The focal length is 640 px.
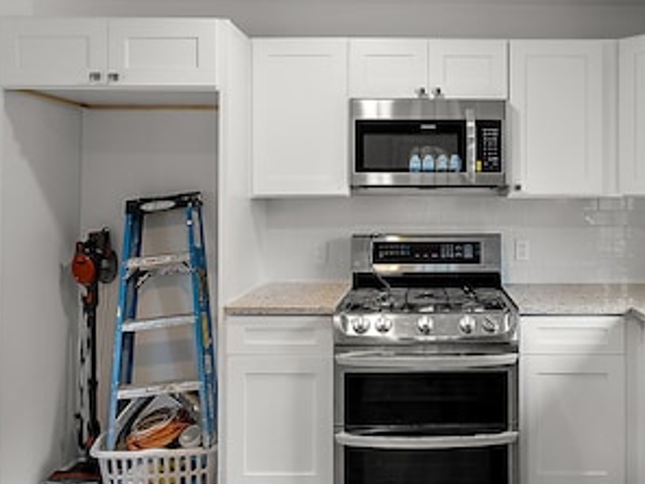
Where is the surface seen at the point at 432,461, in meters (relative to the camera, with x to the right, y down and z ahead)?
(0.47, 0.89, 2.63)

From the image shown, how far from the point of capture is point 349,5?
334 cm

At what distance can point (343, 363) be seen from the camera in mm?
2662

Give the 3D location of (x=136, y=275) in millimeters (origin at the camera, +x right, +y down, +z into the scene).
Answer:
(-896, 157, 3462)

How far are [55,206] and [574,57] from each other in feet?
8.72

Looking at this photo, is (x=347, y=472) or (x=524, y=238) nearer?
(x=347, y=472)

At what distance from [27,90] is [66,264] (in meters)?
0.91

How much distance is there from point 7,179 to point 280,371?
58.1 inches

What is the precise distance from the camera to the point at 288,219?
349cm

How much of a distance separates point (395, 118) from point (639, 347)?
1.51 m

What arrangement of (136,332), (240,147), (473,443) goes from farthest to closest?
(136,332)
(240,147)
(473,443)

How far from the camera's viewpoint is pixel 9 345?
3.16m

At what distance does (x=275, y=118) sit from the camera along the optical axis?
3159 mm

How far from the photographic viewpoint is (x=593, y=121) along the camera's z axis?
9.57ft

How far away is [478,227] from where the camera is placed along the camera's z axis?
3.30 meters

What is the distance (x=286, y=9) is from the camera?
3.40 metres

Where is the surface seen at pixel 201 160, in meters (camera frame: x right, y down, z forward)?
(-0.61, -0.44, 3.53)

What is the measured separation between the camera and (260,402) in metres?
2.90

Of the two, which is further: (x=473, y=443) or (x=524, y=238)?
(x=524, y=238)

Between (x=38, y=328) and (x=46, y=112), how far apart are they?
1.03 meters

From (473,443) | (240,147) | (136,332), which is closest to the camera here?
(473,443)

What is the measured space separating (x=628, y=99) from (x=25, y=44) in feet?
8.92
